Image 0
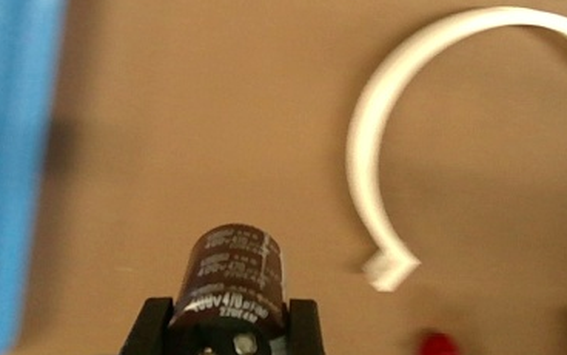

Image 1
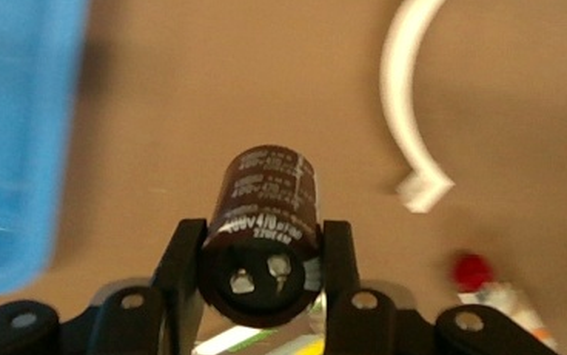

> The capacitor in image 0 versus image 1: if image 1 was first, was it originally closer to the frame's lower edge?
no
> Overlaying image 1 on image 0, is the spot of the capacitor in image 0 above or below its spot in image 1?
below
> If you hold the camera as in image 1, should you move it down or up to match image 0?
up
